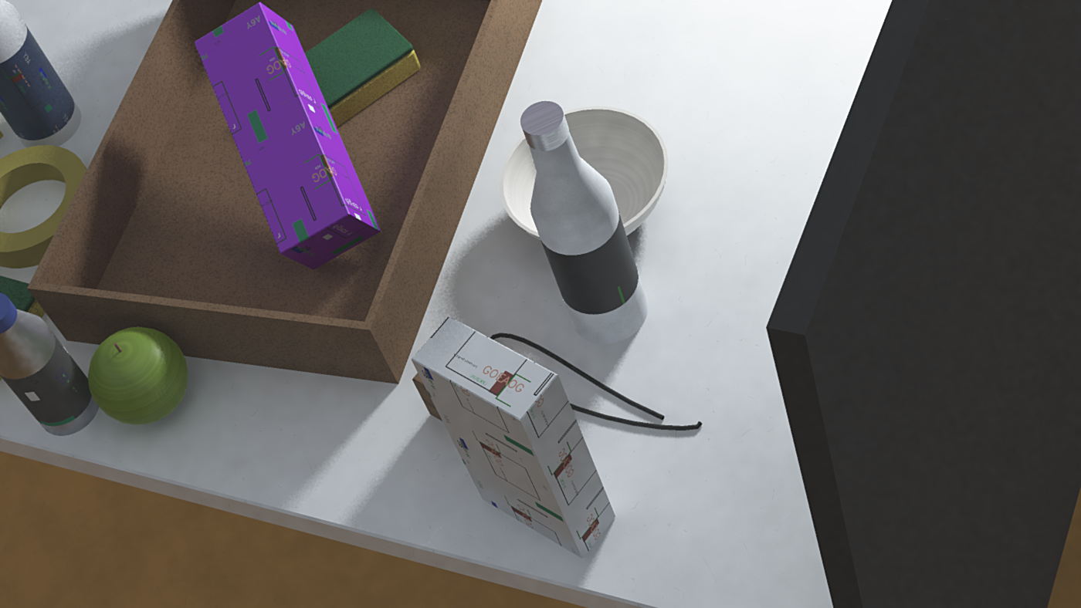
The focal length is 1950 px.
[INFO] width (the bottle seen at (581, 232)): 6 centimeters.
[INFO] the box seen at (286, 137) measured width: 8 centimeters.
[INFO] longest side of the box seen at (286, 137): 21 centimeters.
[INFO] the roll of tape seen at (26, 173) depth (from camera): 171 centimeters.
